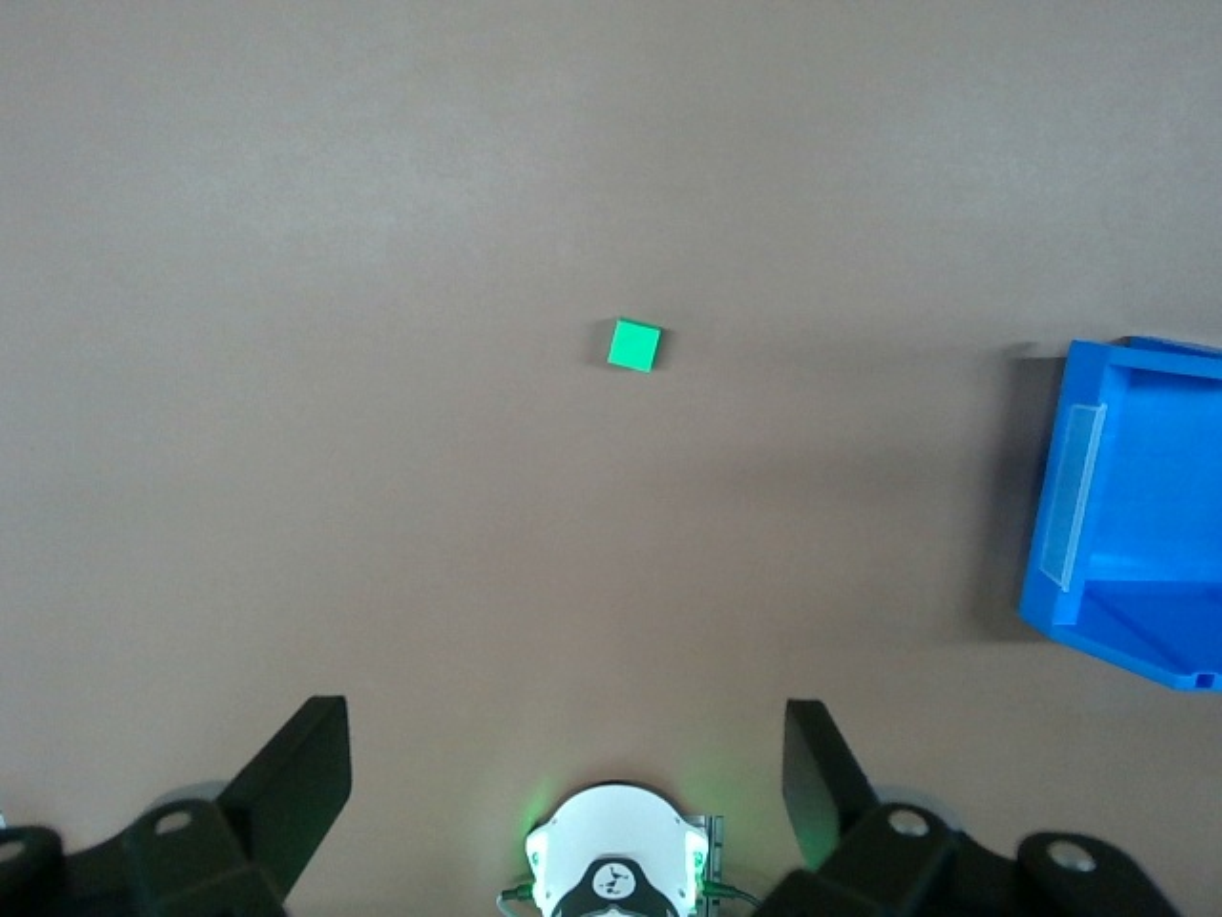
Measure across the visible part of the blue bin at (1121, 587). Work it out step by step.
Physical span: about 24.9 cm
Edges: (1120, 346), (1120, 665)
Span in the image = 665 - 346 = 319 px
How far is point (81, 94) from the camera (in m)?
0.587
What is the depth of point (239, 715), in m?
0.742
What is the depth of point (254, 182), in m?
0.601
